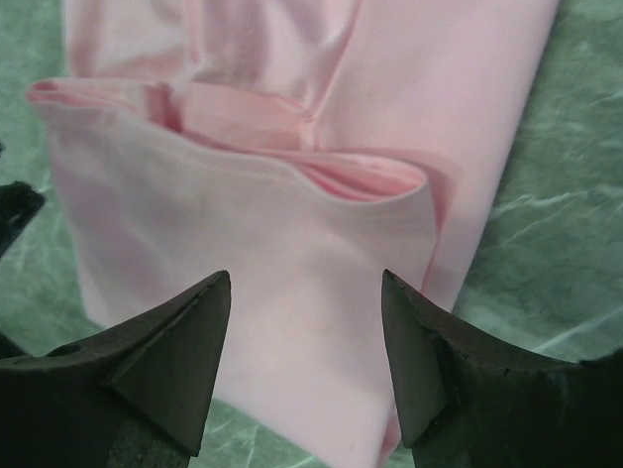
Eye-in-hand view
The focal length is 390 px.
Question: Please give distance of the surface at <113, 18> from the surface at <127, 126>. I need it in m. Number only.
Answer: 0.064

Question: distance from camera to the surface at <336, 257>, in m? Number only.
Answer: 0.183

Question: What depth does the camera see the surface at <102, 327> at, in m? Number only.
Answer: 0.332

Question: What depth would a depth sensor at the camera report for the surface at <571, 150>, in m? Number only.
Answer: 0.137

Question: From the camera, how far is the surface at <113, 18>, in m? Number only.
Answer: 0.213

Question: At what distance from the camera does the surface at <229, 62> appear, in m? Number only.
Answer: 0.149

